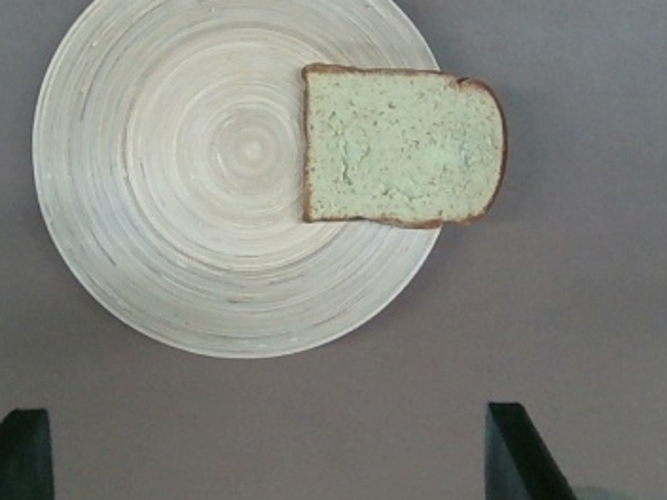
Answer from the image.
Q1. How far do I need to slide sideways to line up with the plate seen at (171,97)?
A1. 99 mm to the left

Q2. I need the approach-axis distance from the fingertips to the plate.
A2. 388 mm

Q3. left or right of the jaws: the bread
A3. Right

